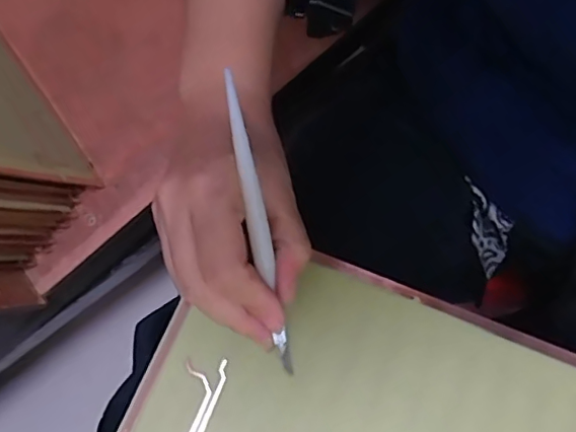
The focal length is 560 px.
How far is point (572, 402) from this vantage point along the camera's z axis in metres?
0.293

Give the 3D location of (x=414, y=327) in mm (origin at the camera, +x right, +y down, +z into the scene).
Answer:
(67, 59, 303)

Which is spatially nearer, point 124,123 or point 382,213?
point 382,213

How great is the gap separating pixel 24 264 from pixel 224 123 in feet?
1.050

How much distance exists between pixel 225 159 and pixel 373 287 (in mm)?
109

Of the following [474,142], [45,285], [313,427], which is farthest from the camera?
[45,285]

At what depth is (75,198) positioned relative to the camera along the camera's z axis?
0.515 metres

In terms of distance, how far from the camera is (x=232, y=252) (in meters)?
0.247

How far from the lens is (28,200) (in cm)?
45.9

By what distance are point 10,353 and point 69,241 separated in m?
0.151

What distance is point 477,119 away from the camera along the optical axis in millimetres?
387

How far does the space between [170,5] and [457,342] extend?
0.449m

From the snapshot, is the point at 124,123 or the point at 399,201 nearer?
the point at 399,201

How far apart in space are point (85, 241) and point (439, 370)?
34.5 cm

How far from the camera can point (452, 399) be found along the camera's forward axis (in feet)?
0.950

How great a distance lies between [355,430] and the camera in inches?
11.14

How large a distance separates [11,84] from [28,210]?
13.2 cm

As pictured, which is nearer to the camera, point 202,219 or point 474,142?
point 202,219

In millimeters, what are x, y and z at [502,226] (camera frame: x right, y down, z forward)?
(148, 7, 399)

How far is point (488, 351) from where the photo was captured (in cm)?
30.0

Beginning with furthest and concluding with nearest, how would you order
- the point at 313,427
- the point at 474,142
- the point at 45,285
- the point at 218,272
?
1. the point at 45,285
2. the point at 474,142
3. the point at 313,427
4. the point at 218,272

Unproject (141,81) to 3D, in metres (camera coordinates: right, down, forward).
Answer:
(-0.146, -0.134, 0.555)

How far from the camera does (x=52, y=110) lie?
0.529 meters
